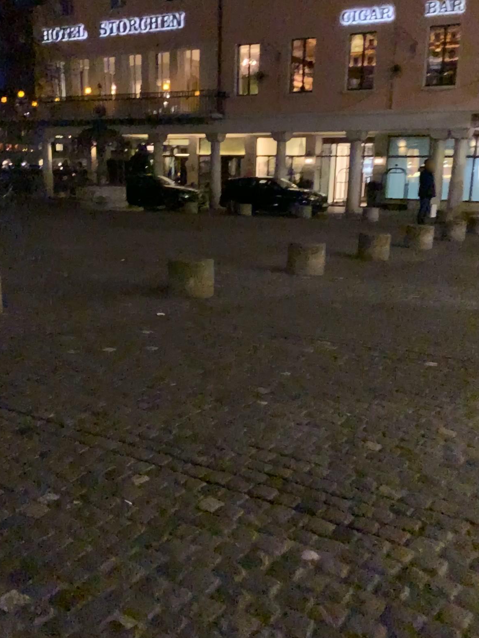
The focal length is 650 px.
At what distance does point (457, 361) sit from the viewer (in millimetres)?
4576

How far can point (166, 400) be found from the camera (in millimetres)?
3693

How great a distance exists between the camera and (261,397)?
12.4 ft

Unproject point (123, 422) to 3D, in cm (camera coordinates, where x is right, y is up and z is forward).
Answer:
(-60, -54, 336)

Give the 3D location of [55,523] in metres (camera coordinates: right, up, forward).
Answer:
(-0.67, -0.75, 2.37)

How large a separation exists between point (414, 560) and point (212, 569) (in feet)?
2.24

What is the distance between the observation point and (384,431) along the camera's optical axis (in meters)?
3.31

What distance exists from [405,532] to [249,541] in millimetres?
575

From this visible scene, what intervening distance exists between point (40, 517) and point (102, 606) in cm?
60

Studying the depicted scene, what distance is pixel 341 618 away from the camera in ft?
6.21

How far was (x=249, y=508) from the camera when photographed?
251 cm

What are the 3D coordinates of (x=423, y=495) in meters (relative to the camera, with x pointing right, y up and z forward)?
(0.75, -0.72, 2.64)

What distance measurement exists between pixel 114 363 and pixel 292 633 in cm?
282

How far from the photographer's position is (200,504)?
2.52m

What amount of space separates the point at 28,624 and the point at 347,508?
1239 mm

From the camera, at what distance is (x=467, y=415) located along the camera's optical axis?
353cm

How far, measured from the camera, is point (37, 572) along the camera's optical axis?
2.08 metres
